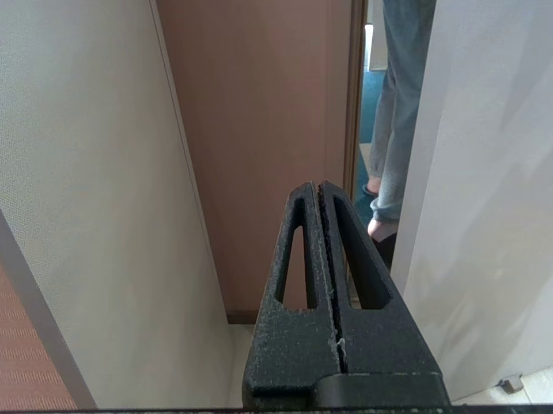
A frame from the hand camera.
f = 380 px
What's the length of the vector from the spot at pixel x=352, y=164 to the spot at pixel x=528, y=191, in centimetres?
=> About 31.9 centimetres
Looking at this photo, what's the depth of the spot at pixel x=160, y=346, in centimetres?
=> About 49.2 centimetres
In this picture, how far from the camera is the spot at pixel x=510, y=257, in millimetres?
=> About 606 millimetres
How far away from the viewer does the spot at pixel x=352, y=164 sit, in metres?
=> About 0.766 metres
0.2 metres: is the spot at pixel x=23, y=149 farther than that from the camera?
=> Yes
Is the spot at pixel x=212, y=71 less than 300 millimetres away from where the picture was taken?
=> No
